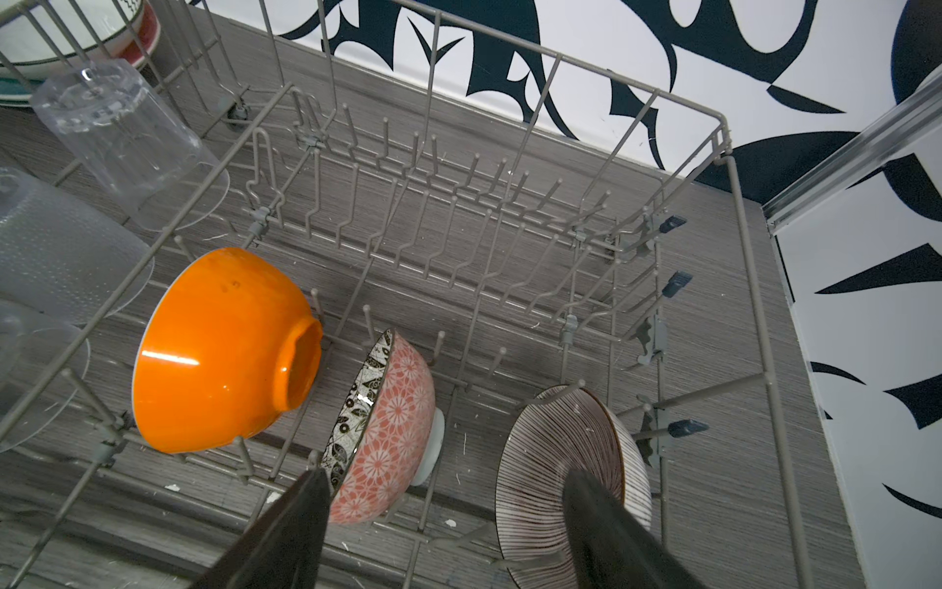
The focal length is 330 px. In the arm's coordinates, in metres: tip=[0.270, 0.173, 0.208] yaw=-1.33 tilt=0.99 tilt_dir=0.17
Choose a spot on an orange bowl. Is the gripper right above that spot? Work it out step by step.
Orange bowl: pixel (219, 351)
Going straight down, the gripper lands at: (427, 494)
Error right in the picture ≈ -0.109 m
Error up in the picture ≈ 0.054 m
Picture right, in the arm's axes = (cos(yaw), sin(yaw)) = (cos(-1.33), sin(-1.33)) = (0.238, -0.971)
Picture up, in the arm's axes = (-sin(yaw), cos(yaw)) = (0.971, 0.238)
Move = error right × picture right + error up × picture up = -0.109 × (0.238, -0.971) + 0.054 × (0.971, 0.238) = (0.026, 0.119) m
Goal = tip + move = (0.270, 0.173) + (0.026, 0.119) = (0.296, 0.292) m
Length of the move = √(0.026² + 0.119²) = 0.122 m
Lined up (within 0.02 m)? 0.122 ≥ 0.02, so no
